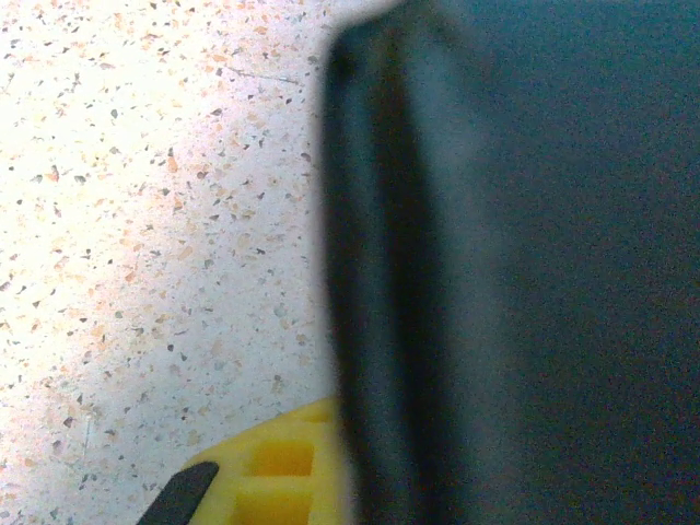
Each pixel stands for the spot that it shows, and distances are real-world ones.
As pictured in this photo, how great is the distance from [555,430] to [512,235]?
6.2 centimetres

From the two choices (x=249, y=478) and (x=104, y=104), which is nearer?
(x=249, y=478)

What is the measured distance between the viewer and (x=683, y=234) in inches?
5.59

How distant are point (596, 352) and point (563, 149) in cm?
7.0

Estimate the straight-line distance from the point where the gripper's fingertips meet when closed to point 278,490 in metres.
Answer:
0.037

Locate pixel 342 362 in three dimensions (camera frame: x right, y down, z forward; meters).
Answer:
(-0.002, 0.031, 0.132)

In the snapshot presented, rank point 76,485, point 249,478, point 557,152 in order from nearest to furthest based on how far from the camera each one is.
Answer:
point 249,478, point 76,485, point 557,152

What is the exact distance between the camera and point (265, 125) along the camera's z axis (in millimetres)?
149

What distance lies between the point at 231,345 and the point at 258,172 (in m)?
0.058

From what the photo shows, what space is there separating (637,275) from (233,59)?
0.158 metres

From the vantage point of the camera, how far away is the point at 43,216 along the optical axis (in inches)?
5.57

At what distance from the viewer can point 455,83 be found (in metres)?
0.153

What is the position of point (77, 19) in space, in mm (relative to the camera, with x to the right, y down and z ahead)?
(-102, -90, 157)

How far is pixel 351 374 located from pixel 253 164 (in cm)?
7.7

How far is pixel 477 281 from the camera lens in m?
0.138

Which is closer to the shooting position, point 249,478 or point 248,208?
point 249,478

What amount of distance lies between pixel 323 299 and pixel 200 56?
10.0 cm

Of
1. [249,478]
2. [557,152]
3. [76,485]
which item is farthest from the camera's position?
[557,152]

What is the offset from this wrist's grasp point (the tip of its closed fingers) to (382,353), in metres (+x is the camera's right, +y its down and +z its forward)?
(0.009, -0.006, 0.040)

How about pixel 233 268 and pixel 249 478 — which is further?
pixel 233 268

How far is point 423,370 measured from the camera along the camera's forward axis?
0.435ft

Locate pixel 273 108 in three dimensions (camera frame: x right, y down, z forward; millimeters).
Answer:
(-27, -54, 150)

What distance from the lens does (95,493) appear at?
0.124m

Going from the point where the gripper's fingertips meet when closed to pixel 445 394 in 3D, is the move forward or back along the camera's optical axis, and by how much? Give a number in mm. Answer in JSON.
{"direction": "forward", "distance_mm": 38}

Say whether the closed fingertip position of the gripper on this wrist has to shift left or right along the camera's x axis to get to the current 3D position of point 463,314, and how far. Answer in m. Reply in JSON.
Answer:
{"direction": "right", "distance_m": 0.035}

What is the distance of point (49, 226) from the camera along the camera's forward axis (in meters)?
0.141

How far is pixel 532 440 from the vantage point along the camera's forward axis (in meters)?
0.128
